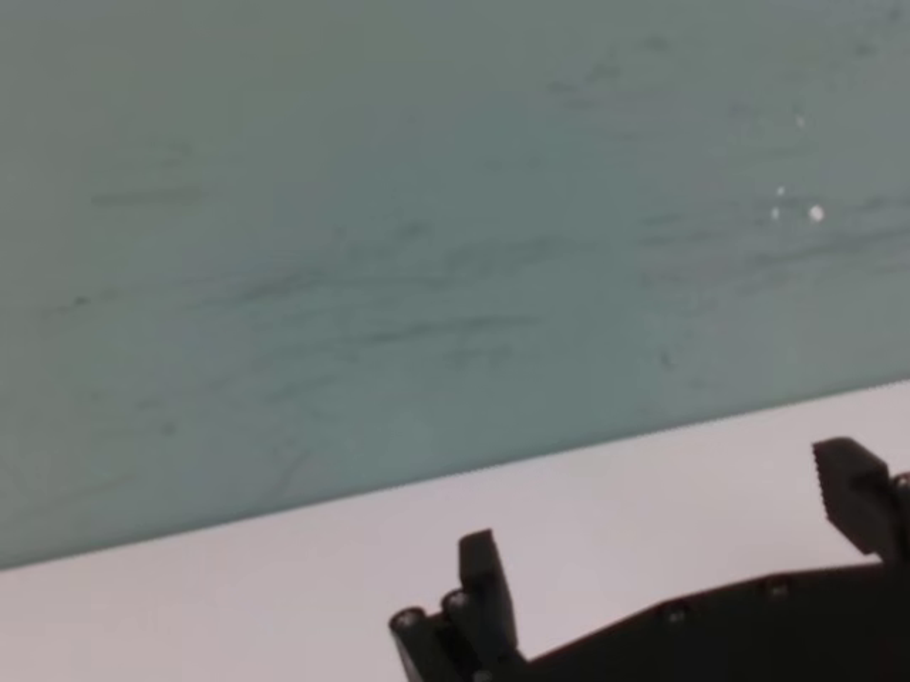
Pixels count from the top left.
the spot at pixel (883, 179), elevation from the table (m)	0.14
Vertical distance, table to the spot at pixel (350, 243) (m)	0.16
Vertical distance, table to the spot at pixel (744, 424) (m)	0.00
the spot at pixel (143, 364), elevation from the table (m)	0.11
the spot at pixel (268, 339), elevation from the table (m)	0.11
